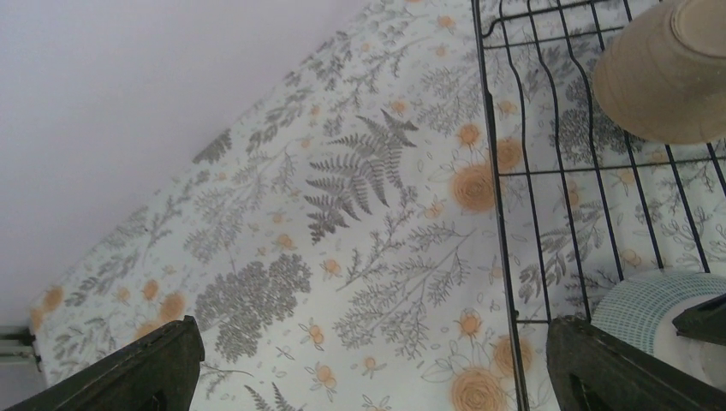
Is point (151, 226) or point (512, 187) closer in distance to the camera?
point (512, 187)

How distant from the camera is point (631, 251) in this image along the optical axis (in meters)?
0.29

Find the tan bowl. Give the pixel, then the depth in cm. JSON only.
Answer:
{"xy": [672, 77], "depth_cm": 25.0}

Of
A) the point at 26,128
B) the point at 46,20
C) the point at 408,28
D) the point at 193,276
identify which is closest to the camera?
the point at 46,20

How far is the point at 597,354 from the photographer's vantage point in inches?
2.87

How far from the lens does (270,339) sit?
0.34 m

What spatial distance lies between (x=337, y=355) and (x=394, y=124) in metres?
0.23

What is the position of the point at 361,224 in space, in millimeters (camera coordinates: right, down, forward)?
(-3, 19, 357)

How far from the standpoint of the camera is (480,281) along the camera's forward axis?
1.017 feet

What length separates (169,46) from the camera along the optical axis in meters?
0.34

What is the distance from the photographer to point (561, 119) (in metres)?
0.34

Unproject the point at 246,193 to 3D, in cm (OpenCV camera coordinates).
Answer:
(-13.0, -1.2, 40.8)

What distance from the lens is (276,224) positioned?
0.38m

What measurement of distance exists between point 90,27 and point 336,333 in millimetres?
323

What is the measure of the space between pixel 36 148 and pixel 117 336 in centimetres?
20.3

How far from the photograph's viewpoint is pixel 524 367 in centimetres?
28.0

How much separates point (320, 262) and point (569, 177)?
9.29 inches

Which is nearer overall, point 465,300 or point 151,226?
point 465,300
